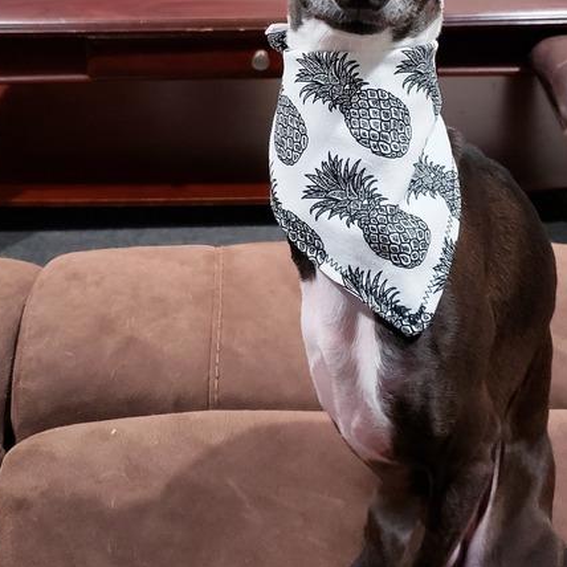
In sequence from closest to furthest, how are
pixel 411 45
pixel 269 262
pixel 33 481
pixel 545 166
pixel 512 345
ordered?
pixel 411 45 → pixel 512 345 → pixel 33 481 → pixel 269 262 → pixel 545 166

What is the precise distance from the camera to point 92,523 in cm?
105

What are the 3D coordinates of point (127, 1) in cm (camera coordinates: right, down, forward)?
(-29, -53, 177)

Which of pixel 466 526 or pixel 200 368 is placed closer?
pixel 466 526

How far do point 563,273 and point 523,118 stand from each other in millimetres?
962

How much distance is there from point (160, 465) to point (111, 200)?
39.5 inches

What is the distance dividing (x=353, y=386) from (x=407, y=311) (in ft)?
0.37

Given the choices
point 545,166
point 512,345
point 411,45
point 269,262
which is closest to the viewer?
point 411,45

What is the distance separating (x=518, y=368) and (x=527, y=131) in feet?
4.50

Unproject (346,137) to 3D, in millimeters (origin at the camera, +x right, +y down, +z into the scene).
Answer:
(50, -117, 765)

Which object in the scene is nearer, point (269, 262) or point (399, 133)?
point (399, 133)

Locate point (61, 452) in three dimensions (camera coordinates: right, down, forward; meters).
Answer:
(-0.25, 0.19, 1.12)

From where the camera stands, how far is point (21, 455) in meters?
1.12

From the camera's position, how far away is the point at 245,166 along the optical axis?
2084mm

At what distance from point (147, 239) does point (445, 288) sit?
1352mm

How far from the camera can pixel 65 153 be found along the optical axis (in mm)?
2128

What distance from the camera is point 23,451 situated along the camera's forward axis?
1.13 metres

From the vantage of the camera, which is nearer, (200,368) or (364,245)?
(364,245)

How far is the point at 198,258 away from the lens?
1.38 m

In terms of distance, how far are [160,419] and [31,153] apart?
45.1 inches

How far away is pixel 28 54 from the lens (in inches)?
70.0

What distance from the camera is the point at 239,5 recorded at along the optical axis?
176 cm

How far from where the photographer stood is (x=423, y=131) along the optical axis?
778 mm
